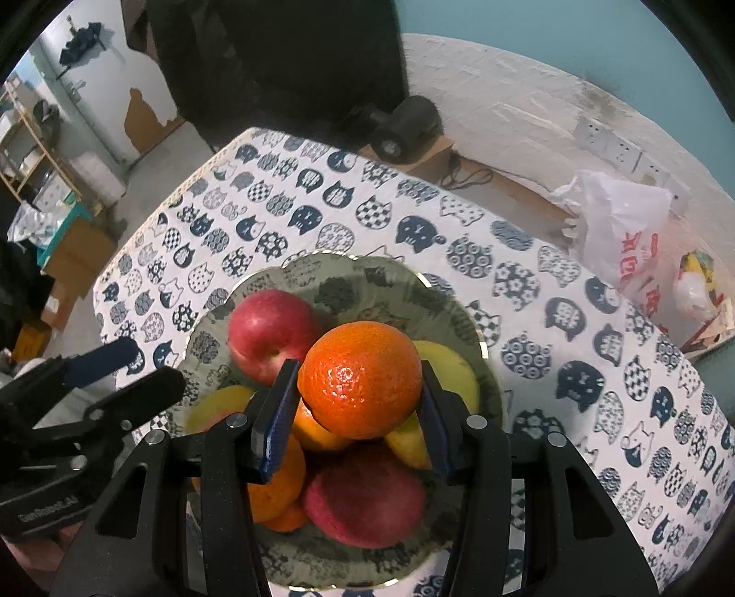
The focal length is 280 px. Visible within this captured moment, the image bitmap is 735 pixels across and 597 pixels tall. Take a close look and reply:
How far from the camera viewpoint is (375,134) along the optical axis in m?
0.65

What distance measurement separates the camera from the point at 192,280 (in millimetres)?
305

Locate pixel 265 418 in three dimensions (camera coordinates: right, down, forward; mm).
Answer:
(-28, 37, 78)

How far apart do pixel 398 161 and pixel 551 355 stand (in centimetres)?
64.4

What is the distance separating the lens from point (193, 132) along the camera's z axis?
1.49 metres

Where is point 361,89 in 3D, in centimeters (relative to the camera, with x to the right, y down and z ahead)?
(1.5, -53.5, 58.8)

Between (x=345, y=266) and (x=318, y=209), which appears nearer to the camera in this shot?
(x=345, y=266)

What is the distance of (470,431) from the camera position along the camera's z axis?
2.83 inches

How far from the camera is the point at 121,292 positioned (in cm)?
31.4

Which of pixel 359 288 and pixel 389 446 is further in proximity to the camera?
pixel 359 288

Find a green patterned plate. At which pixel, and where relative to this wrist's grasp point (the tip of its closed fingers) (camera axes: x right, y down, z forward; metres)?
(368,276), offset (0.010, -0.056, 0.125)

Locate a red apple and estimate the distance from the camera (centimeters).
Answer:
(271,333), 18.4 centimeters

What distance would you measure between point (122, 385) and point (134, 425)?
0.23 m

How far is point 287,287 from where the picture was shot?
23.9 cm

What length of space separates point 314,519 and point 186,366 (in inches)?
7.18

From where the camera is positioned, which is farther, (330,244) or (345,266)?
(330,244)

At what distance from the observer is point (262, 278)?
0.23m

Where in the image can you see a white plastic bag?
[616, 225]

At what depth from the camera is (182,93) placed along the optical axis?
469 millimetres

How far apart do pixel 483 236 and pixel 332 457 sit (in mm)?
208
